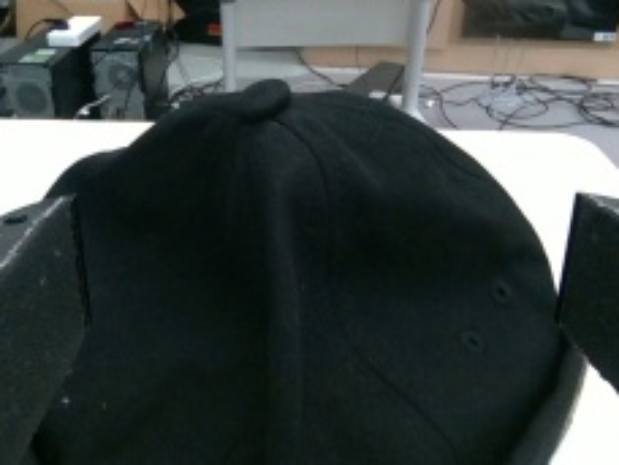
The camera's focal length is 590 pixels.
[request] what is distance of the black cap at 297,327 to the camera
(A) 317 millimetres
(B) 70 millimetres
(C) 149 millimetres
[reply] (C) 149 millimetres
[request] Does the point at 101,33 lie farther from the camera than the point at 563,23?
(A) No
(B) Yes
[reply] (A) No
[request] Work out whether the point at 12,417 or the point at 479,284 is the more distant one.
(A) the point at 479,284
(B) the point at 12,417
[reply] (A) the point at 479,284
